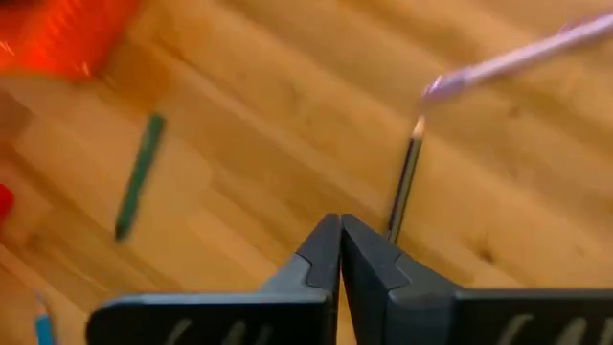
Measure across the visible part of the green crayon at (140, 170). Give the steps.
Real span ~ 8.8 cm
Opposite edges: (118, 239), (159, 115)
Span in the image = sqrt((159 - 118)**2 + (239 - 115)**2) = 131 px
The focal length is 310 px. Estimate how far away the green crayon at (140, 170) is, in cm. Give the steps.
Distance = focal length * real span / span in the image = 310 * 8.8 / 131 = 20.8 cm
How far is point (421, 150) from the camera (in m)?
0.192
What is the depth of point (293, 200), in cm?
19.7
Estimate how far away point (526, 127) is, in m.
0.186
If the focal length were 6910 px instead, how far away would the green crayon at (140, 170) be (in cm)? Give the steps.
Distance = focal length * real span / span in the image = 6910 * 8.8 / 131 = 464.2 cm
